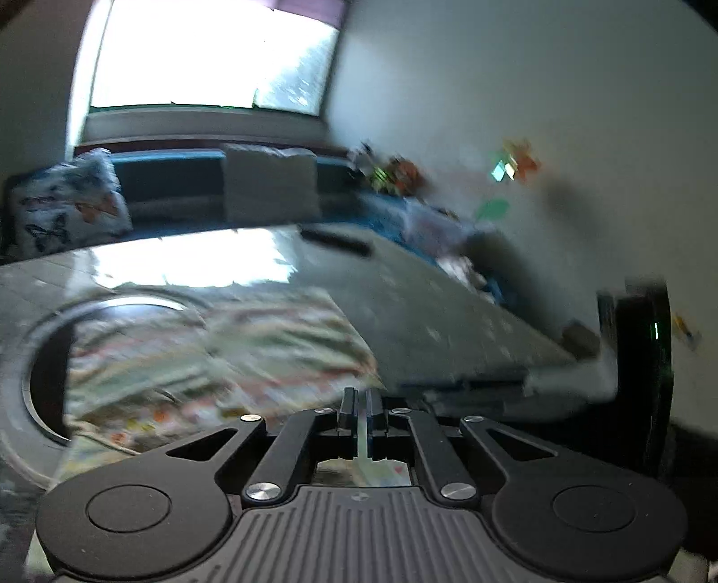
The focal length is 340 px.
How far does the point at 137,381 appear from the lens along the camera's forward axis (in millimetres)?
263

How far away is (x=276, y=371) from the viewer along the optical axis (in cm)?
32.4

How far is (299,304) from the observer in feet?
1.450

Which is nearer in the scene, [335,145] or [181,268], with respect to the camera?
[181,268]

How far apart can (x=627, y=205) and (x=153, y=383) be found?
1730mm

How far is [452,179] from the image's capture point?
6.076 feet

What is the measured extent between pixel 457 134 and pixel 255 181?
1.241m

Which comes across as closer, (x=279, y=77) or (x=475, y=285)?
(x=475, y=285)

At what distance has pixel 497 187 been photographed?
1.486 metres

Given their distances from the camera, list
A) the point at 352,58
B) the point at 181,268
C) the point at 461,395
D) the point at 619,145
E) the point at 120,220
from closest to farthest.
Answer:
the point at 461,395 < the point at 181,268 < the point at 619,145 < the point at 120,220 < the point at 352,58

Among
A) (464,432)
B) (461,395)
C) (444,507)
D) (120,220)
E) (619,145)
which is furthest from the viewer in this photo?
(120,220)

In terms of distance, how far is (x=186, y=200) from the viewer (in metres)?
1.627

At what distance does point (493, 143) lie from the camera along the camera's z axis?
158.3cm

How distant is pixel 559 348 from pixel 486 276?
117.7 centimetres

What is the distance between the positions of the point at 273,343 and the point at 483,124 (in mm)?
1855

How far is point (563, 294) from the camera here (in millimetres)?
1441

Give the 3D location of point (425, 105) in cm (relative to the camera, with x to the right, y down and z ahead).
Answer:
(42.0, -139.1, 187.3)

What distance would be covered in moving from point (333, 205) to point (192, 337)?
1985 mm

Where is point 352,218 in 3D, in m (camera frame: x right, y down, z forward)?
(-0.063, -0.637, 2.151)

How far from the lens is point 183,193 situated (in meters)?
1.608

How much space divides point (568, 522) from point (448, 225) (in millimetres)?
1688

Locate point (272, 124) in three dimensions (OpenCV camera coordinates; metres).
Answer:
(-0.756, -1.602, 2.413)

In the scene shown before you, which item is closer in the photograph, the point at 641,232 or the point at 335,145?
the point at 641,232
